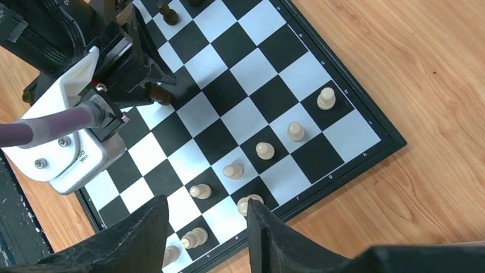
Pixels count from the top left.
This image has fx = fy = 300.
Question: The gripper needs to line up with the dark brown pawn seen at (158, 93); what side-to-side move does that take?
A: 5.5 centimeters to the right
B: 5.5 centimeters to the left
Answer: B

Question: In the left-right direction, how far is the board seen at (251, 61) from the fingers?
A: 3.8 centimeters to the right
B: 3.8 centimeters to the left
Answer: A

Question: Find the depth of the board.
A: 30.4 centimeters
B: 130.5 centimeters
C: 49.4 centimeters
D: 80.3 centimeters
Answer: A

